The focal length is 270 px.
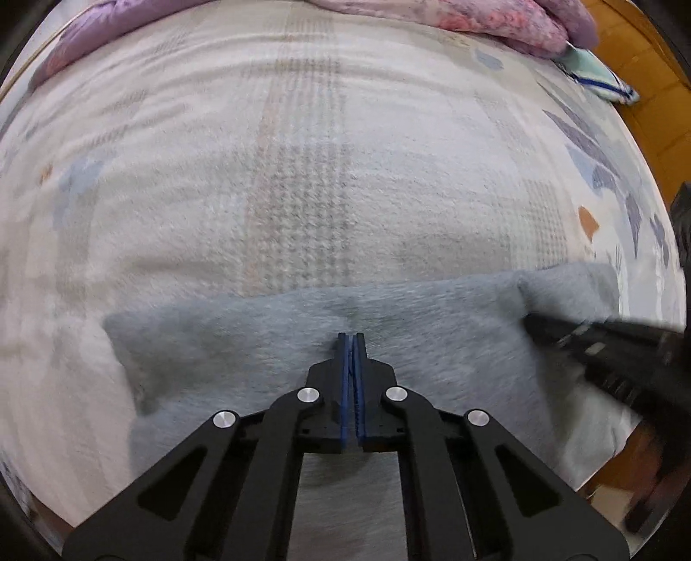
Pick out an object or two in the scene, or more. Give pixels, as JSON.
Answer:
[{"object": "grey-blue fleecy garment", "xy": [259, 345]}, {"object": "purple-pink quilt", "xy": [475, 17]}, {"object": "bed cover", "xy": [302, 172]}, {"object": "small mint pouch", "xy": [595, 72]}]

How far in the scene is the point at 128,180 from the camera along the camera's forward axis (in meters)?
0.16

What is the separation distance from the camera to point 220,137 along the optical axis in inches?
7.21
